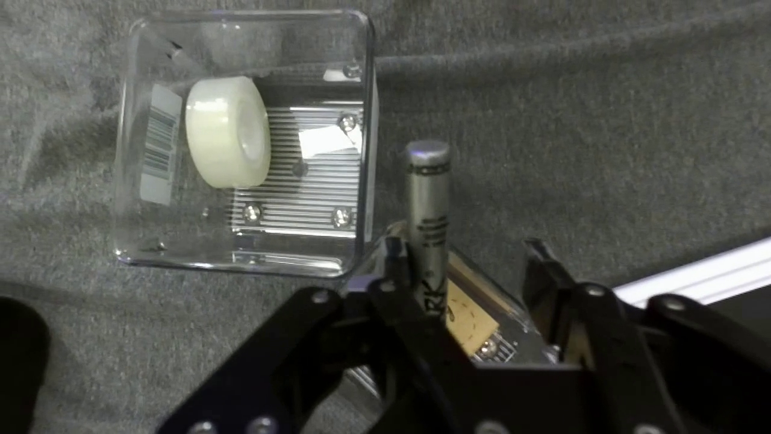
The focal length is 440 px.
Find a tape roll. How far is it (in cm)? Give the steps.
Position in the image: (229, 132)
Endpoints: (224, 77), (231, 187)
Size in pixels = sqrt((231 - 224)^2 + (187 - 77)^2) = 110 px
True size: about 5.1 cm
Distance = focal length * true size / size in pixels = 440 * 5.1 / 110 = 20.4 cm
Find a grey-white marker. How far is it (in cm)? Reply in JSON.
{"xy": [429, 199], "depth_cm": 14.4}
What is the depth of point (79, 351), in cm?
25.3
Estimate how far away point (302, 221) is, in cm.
24.7
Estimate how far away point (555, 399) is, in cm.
8.7
